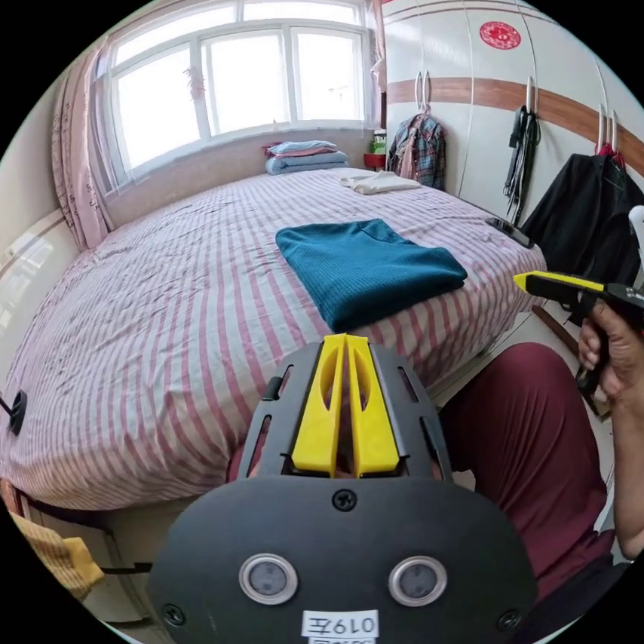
farther from lens, the surface at <256, 305> or the surface at <376, 169> = surface at <376, 169>
extra camera distance the surface at <212, 191> compared to the surface at <316, 330> (cm) = 118.0
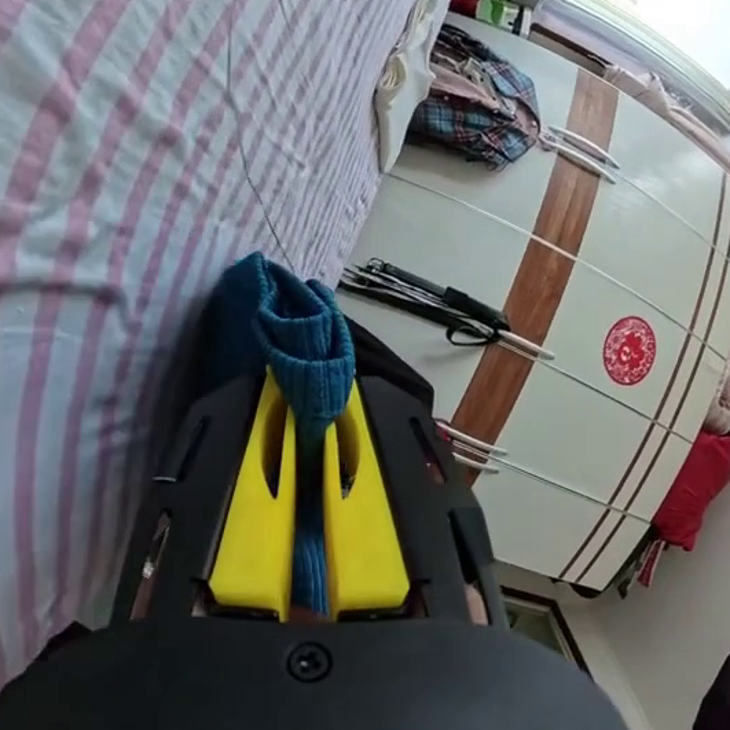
farther from lens, the surface at <215, 224> or the surface at <439, 70> = surface at <439, 70>
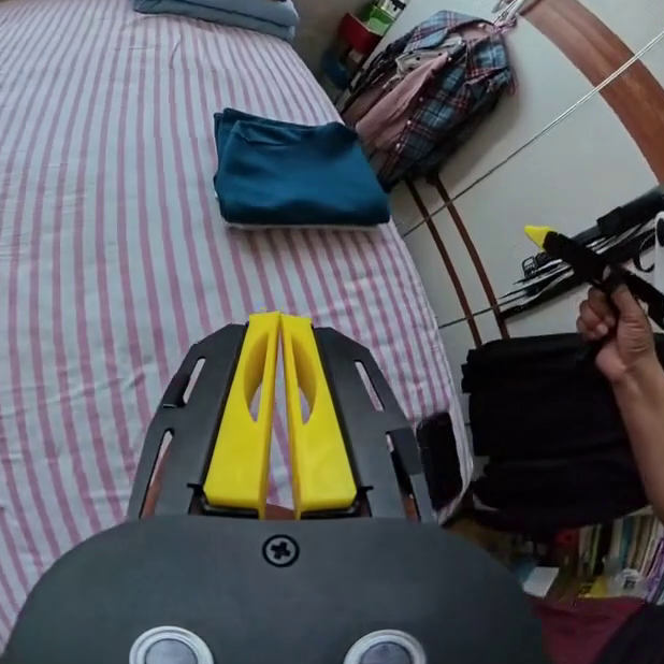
farther from lens, the surface at <383, 260> or the surface at <331, 475> = surface at <383, 260>
